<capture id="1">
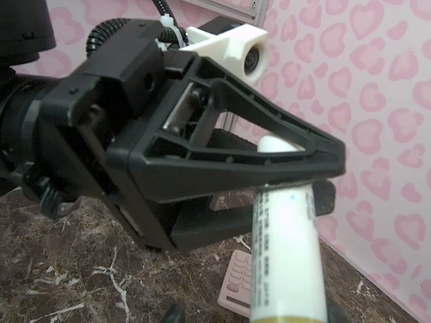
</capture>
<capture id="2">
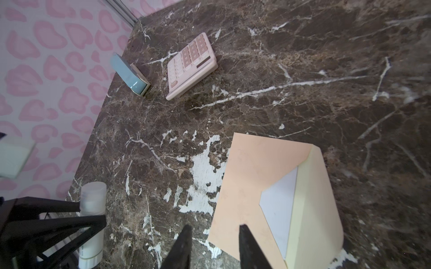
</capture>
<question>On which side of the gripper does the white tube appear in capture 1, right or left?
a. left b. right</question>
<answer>b</answer>
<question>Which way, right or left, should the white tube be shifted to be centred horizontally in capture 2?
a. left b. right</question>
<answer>b</answer>
